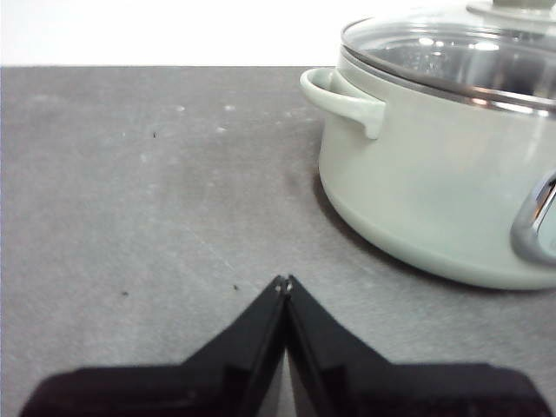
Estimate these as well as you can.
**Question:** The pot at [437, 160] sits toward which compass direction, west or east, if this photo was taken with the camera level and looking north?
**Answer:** east

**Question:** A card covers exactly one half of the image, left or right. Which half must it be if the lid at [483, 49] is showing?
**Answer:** left

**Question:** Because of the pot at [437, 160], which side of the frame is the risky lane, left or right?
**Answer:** right

